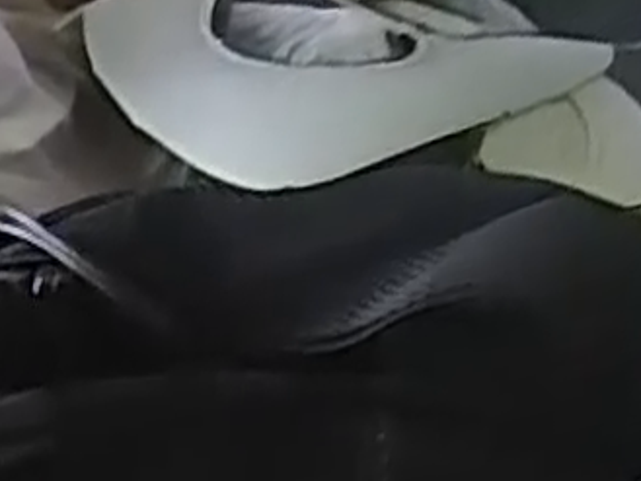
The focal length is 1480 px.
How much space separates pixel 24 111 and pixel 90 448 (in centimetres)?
25.3

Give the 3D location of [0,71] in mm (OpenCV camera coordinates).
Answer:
(-128, -68, 587)

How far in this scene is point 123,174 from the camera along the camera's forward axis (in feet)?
1.782

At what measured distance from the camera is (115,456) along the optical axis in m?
0.352

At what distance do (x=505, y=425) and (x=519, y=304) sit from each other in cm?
3.5

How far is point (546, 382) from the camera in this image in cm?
38.4

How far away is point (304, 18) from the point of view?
0.571 m

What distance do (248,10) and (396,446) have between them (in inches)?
10.44

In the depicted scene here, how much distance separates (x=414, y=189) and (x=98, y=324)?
0.110 metres

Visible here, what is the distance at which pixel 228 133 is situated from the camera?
0.525 meters

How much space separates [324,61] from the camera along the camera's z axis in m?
0.545

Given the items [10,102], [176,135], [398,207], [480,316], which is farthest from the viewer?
[10,102]

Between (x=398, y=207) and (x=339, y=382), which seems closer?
(x=339, y=382)

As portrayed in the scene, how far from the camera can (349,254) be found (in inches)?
16.82

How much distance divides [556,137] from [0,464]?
9.50 inches

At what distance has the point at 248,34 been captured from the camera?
0.575m

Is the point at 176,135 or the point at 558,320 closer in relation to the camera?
the point at 558,320

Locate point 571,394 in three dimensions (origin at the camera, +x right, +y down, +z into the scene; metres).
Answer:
(0.065, 0.040, 0.387)

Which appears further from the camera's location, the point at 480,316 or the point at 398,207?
the point at 398,207

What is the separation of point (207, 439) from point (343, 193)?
0.123m

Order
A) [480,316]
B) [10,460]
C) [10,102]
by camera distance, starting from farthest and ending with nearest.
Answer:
[10,102] → [480,316] → [10,460]

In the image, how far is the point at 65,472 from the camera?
351 millimetres

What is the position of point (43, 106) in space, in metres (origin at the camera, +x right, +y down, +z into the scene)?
(-0.110, -0.054, 0.585)
